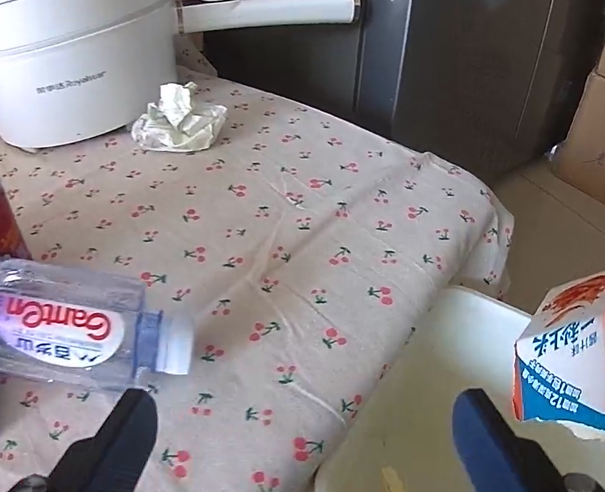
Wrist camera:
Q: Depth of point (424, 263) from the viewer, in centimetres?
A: 28.5 cm.
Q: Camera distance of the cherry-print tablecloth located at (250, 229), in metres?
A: 0.311 m.
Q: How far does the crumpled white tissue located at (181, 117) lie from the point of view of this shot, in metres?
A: 0.353 m.
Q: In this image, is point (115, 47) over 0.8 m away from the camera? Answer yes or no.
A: No.
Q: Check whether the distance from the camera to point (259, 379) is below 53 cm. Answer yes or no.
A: Yes.
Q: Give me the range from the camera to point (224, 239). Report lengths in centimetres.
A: 30.4 cm.
